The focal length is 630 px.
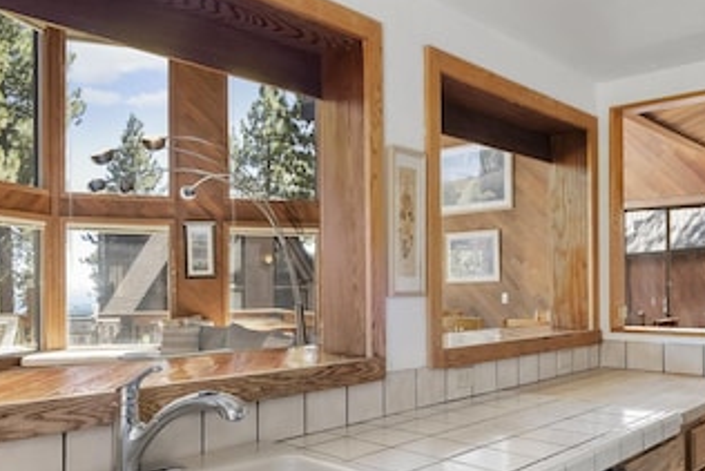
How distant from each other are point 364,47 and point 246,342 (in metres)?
4.04

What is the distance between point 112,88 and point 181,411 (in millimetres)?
6433

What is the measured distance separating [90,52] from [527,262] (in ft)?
16.5

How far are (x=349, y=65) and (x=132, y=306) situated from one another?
556cm

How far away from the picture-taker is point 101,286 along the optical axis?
21.9ft

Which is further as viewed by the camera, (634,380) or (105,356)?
(105,356)

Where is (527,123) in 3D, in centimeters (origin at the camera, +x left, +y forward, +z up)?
(-78, 288, 49)

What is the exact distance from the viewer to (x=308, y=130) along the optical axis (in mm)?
7528

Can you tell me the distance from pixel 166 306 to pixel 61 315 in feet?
3.54

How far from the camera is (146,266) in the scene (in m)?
6.90

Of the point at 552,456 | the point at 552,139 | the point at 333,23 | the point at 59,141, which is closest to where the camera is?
the point at 552,456

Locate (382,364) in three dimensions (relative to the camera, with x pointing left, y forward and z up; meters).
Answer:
(-0.09, 1.86, -0.39)

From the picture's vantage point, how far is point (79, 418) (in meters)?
1.22

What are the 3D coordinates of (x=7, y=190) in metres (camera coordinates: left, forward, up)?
(3.25, 5.94, 0.41)

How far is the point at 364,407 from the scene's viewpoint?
181cm

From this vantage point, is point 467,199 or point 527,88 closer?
point 527,88

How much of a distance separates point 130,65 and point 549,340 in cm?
590

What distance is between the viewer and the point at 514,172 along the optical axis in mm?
6452

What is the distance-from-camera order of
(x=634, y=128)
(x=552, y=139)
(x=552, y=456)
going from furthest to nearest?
1. (x=634, y=128)
2. (x=552, y=139)
3. (x=552, y=456)

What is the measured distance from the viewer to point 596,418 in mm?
1823

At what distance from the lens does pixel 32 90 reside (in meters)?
6.44

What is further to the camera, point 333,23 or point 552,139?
point 552,139

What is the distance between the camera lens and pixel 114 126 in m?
6.85
